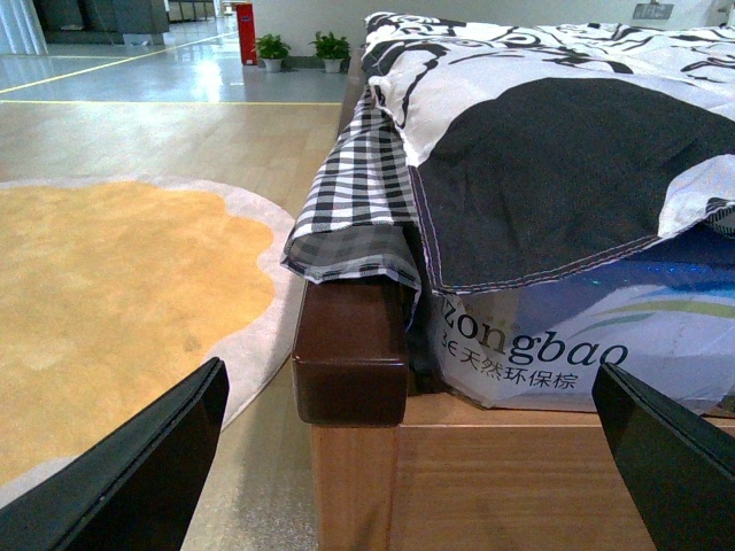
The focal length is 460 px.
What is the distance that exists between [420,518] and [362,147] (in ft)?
0.888

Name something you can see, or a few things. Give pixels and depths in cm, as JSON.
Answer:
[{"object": "checked sheet", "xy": [356, 195], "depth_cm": 28.8}, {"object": "orange rug", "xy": [102, 297], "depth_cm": 92.5}]

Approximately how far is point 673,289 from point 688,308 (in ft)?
0.047

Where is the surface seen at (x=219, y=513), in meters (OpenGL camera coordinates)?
(-0.183, -0.289, -0.567)

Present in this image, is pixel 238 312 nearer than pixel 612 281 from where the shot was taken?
No

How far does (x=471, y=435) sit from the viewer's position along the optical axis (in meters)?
0.224

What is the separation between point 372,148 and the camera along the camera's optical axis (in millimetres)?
368

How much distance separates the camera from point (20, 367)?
79.8 centimetres

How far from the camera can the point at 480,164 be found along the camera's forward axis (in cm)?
18.2

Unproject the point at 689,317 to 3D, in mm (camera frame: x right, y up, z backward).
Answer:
(130, -14, -183)

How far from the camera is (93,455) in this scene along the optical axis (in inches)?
2.71

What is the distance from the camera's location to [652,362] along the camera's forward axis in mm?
193

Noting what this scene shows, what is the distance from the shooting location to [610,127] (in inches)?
6.63

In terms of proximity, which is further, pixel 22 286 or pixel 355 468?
pixel 22 286

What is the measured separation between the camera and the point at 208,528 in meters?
0.549

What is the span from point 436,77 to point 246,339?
2.247 feet

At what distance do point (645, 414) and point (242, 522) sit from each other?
58.3 cm

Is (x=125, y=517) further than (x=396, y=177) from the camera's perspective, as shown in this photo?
No
